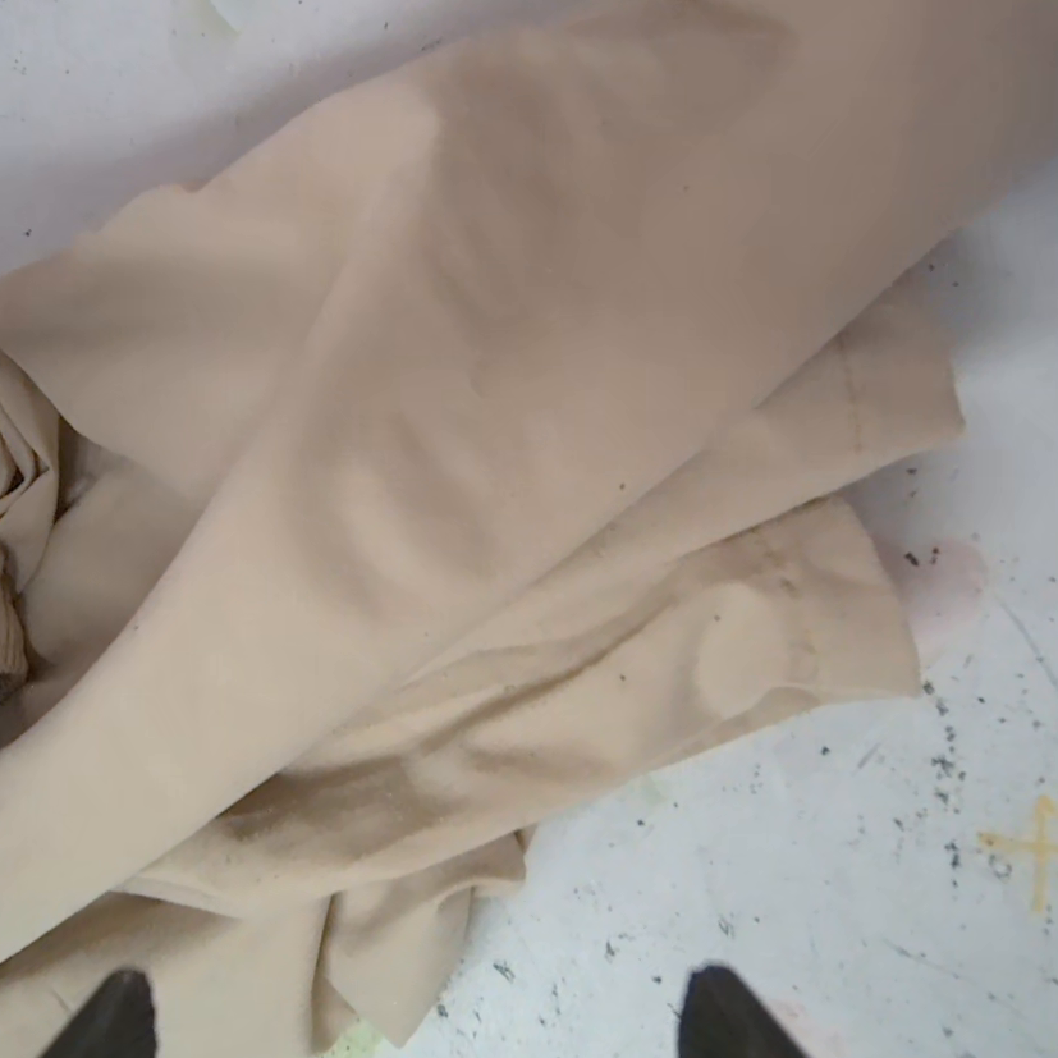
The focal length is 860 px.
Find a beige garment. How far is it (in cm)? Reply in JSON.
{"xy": [385, 526], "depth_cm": 19.3}
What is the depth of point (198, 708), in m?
0.208
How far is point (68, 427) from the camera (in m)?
0.287
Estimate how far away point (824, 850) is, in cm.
23.3
